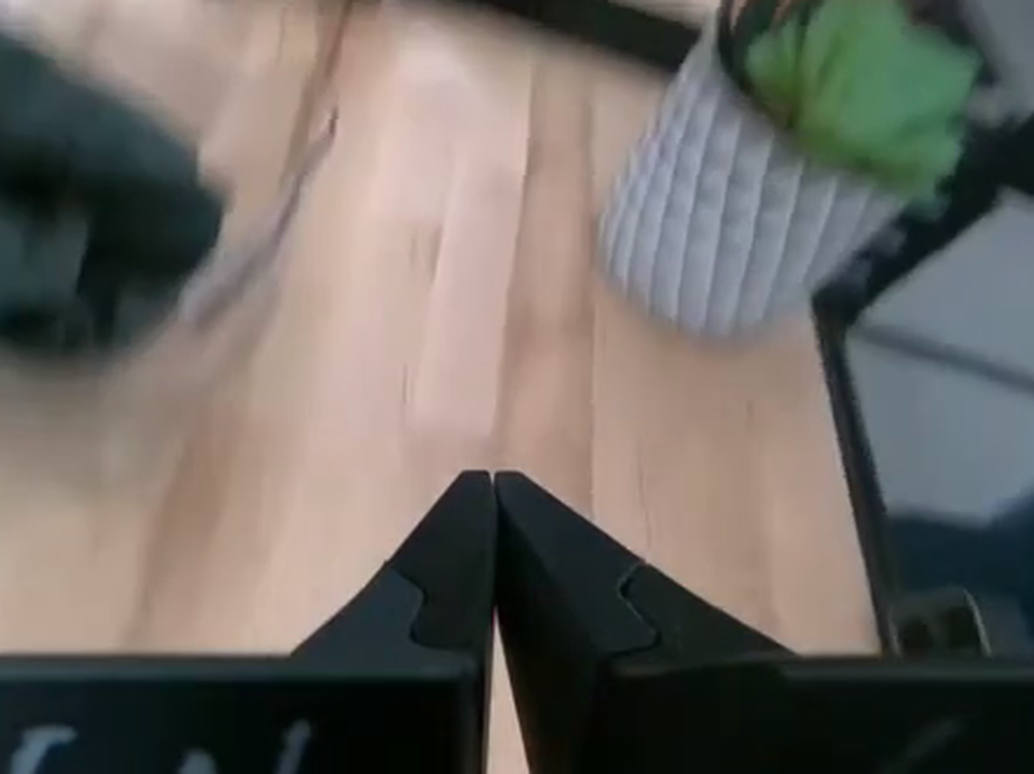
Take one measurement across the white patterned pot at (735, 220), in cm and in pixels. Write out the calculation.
Real size ≈ 11.6 cm
Edge pixels: (643, 139), (814, 288)
Apparent size = sqrt((814 - 643)^2 + (288 - 139)^2) = 227 px
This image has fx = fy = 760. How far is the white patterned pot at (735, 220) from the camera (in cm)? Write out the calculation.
Distance from the camera = focal length * real size / apparent size = 760 * 11.6 / 227 = 38.8 cm
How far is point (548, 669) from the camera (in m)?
0.075
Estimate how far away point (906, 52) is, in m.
0.314
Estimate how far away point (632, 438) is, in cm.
37.7
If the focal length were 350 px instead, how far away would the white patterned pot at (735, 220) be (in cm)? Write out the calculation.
Distance from the camera = focal length * real size / apparent size = 350 * 11.6 / 227 = 17.9 cm
